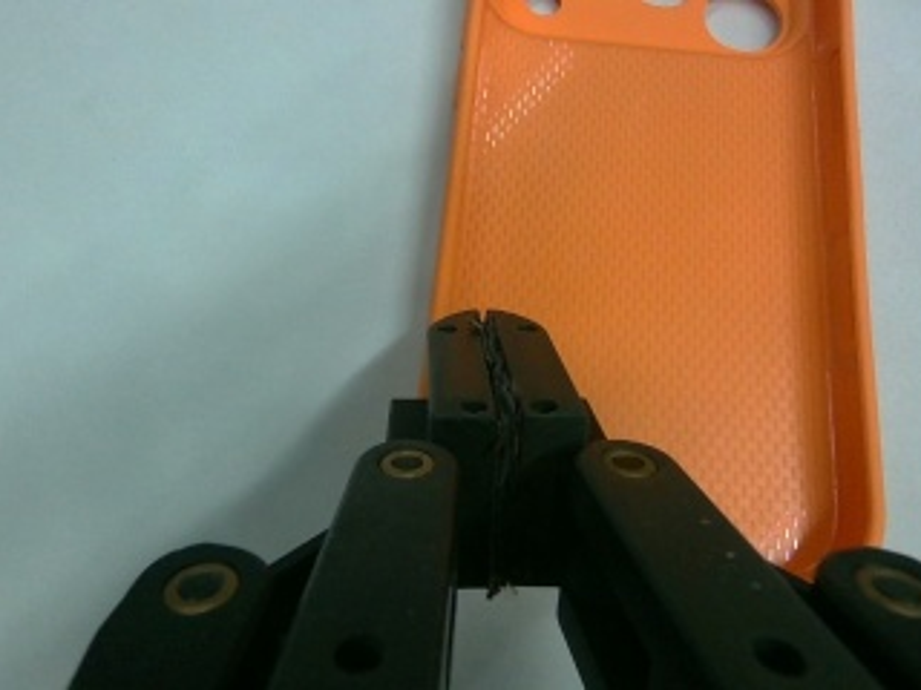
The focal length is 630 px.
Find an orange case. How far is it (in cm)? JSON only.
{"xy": [654, 214], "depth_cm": 12.4}
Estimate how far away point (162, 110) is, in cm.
13.3
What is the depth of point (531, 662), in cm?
10.2
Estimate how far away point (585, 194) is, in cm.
12.5
